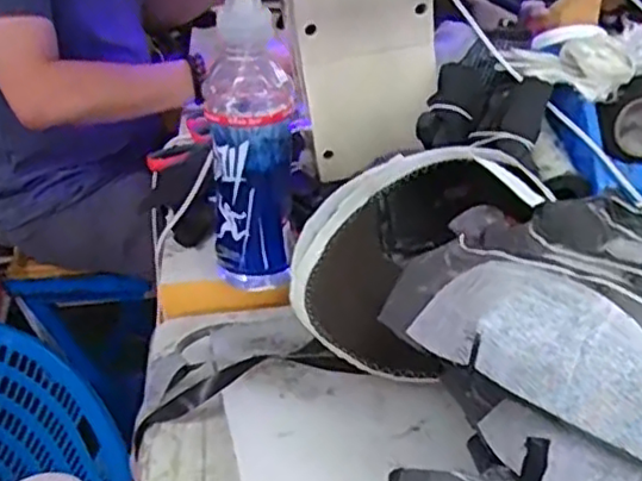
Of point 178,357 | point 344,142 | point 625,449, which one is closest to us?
point 625,449

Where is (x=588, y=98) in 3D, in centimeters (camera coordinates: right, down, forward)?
(24.3, -12.9, 68.2)

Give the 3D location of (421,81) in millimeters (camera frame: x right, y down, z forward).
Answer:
(98, -157, 736)

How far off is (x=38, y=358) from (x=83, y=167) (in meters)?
0.413

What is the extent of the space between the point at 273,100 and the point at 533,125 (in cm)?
24.9

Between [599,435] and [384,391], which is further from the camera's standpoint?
[384,391]

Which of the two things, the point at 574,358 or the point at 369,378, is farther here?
the point at 369,378

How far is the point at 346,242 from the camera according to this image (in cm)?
57.7

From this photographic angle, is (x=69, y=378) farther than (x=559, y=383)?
Yes

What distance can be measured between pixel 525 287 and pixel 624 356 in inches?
2.06

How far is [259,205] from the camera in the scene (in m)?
0.593

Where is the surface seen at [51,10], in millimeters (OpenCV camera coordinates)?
(-461, -395, 1253)

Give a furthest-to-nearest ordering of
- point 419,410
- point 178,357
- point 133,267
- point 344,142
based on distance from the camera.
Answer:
point 133,267
point 344,142
point 178,357
point 419,410

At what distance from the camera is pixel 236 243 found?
0.601 metres

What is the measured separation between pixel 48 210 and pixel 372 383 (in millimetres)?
733

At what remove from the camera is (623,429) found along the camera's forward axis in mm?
319

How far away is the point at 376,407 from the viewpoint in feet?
1.566

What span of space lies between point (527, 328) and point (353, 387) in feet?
0.575

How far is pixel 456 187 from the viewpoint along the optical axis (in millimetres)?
619

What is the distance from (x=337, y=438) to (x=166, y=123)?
68.3 cm

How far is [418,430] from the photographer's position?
46.1 cm

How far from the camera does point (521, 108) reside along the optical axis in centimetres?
67.0

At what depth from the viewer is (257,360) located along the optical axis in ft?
1.664
